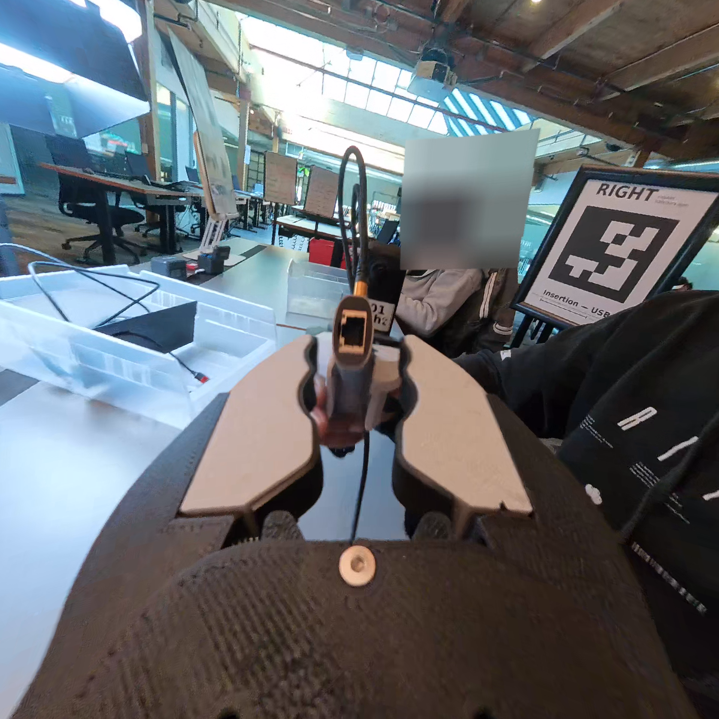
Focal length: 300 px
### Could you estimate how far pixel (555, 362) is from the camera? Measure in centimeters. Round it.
41

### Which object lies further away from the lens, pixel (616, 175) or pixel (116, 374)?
pixel (616, 175)

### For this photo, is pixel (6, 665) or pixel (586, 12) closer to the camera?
pixel (6, 665)

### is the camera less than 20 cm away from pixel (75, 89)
no

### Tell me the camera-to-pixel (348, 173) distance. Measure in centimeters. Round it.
457

